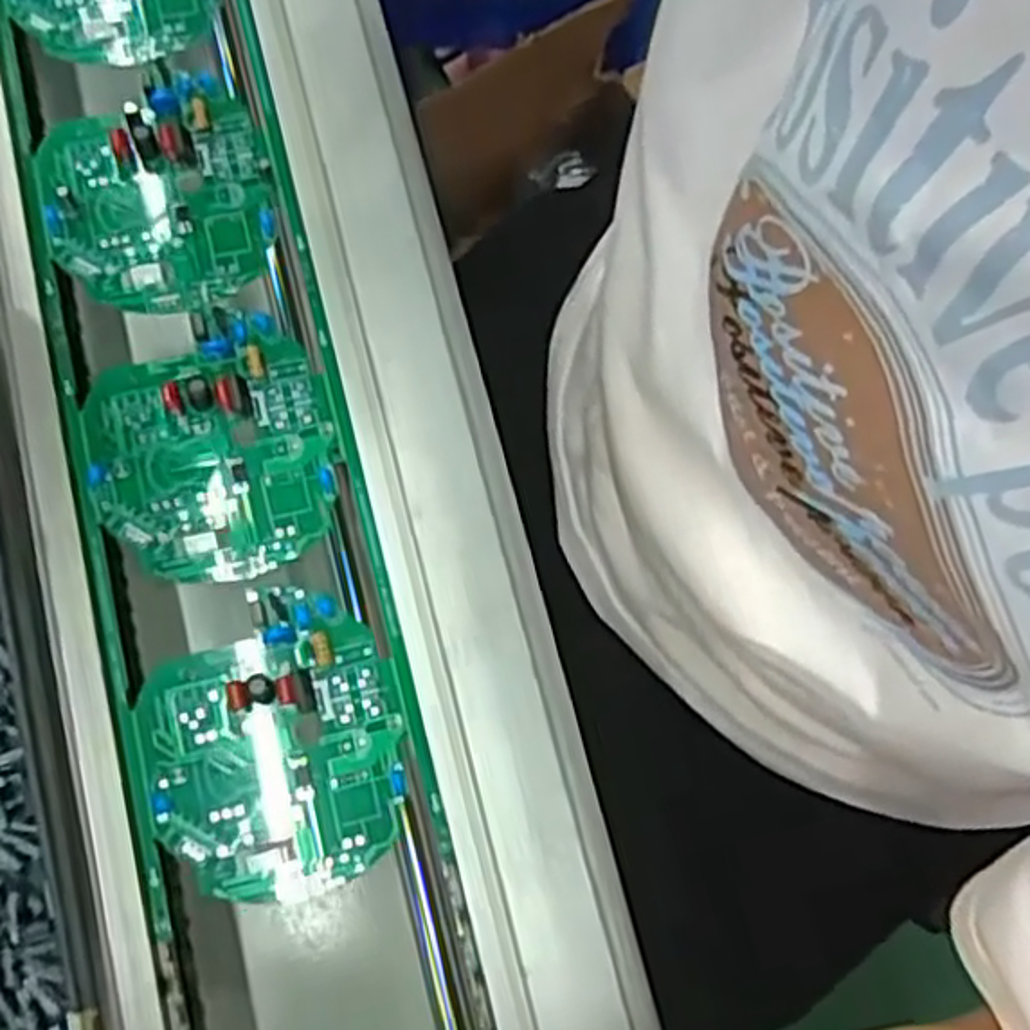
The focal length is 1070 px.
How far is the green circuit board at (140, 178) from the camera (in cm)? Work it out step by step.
Endpoints: (36, 193), (272, 193)
Physical size ≈ 8.8 cm
Apparent size = 272 - 36 = 236 px
Distance = focal length × physical size / apparent size = 1070 × 8.8 / 236 = 39.9 cm
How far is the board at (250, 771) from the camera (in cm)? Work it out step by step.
Endpoints: (269, 588), (269, 901)
Physical size ≈ 10.3 cm
Apparent size = 901 - 588 = 313 px
Distance = focal length × physical size / apparent size = 1070 × 10.3 / 313 = 35.2 cm
